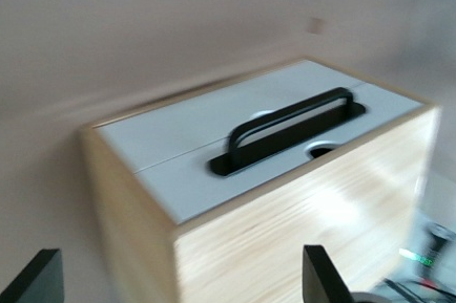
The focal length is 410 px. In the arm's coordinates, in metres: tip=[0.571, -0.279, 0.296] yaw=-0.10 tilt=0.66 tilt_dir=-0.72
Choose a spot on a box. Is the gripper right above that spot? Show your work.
Box: at (203, 243)
Where the gripper would land: (36, 57)
Offset right in the image: about 0.057 m
Offset up in the image: about -0.096 m
Image right, in the arm's axes = (cos(yaw), sin(yaw)) = (cos(-0.10), sin(-0.10)) = (0.995, -0.100)
Image up, in the arm's axes = (-sin(yaw), cos(yaw)) = (0.100, 0.995)
Move = offset right * image right + offset up * image up = 0.057 * (0.995, -0.100) + (-0.096) * (0.100, 0.995) = (0.047, -0.101) m
Goal = tip + move = (0.571, -0.279) + (0.047, -0.101) = (0.618, -0.380) m
Length of the move = sqrt(0.047^2 + (-0.101)^2) = 0.111 m
Lined up (within 0.02 m)? 0.111 >= 0.02, so no
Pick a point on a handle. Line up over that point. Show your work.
Handle: at (271, 120)
Where the gripper would land: (36, 57)
Offset right in the image: about 0.164 m
Offset up in the image: about -0.050 m
Image right, in the arm's axes = (cos(yaw), sin(yaw)) = (cos(-0.10), sin(-0.10)) = (0.995, -0.100)
Image up, in the arm's axes = (-sin(yaw), cos(yaw)) = (0.100, 0.995)
Move = offset right * image right + offset up * image up = 0.164 * (0.995, -0.100) + (-0.050) * (0.100, 0.995) = (0.158, -0.066) m
Goal = tip + move = (0.571, -0.279) + (0.158, -0.066) = (0.729, -0.345) m
Length of the move = sqrt(0.158^2 + (-0.066)^2) = 0.171 m
Lined up already (within 0.02 m)? 0.171 >= 0.02, so no
